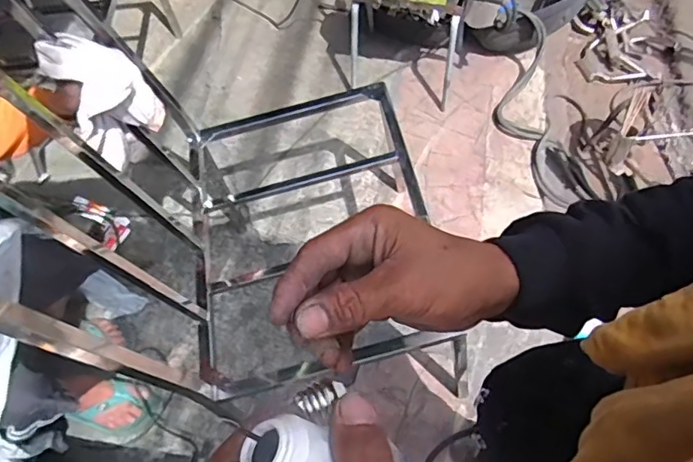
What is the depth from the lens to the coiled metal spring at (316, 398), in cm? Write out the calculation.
Edges: (296, 408), (346, 386)
Actual size across the line of sight: about 2.8 cm
Size in pixels = sqrt((346 - 296)^2 + (408 - 386)^2) = 55 px
Focal length: about 540 px
Depth = focal length * actual size / size in pixels = 540 * 2.8 / 55 = 27.5 cm
